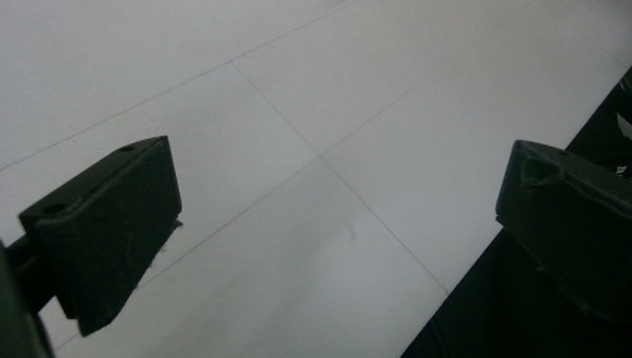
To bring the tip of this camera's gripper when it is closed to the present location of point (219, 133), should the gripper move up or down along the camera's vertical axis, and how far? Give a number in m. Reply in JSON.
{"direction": "up", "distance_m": 0.023}

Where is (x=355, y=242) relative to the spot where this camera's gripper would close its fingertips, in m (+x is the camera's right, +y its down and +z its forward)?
(0.017, 0.040, 0.073)

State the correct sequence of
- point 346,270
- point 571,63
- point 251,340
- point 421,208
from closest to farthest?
point 251,340, point 346,270, point 421,208, point 571,63

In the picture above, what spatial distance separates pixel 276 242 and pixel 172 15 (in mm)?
178

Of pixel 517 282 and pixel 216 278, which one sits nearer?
pixel 216 278

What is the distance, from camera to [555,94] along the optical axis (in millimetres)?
267

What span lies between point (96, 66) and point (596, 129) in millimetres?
368

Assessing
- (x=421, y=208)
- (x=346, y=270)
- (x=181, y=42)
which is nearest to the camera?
(x=346, y=270)

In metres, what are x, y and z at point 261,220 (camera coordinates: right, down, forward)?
(-0.030, 0.022, 0.176)

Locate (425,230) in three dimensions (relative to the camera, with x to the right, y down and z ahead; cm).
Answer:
(6.5, 3.0, 19.2)

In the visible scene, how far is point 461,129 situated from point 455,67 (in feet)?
0.196

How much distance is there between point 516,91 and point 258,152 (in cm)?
21.4

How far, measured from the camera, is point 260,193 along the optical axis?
0.183 metres

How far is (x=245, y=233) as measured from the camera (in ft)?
0.563

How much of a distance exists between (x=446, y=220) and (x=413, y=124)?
0.228ft

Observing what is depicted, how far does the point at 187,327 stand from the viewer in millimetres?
148

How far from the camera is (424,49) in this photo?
260 millimetres

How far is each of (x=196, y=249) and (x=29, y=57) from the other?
0.158 m

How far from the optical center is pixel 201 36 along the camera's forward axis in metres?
0.224

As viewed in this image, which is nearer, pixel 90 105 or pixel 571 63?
pixel 90 105

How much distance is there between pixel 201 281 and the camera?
0.158 metres

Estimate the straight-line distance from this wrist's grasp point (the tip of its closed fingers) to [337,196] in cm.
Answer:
8.5

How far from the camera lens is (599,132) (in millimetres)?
257

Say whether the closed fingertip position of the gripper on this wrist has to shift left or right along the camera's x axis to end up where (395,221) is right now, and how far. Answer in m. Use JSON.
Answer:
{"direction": "right", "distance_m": 0.042}

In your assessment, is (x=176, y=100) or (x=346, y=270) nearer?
(x=346, y=270)

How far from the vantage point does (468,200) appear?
20.7 centimetres

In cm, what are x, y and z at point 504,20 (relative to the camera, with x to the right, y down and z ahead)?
(17.5, -14.8, 29.9)
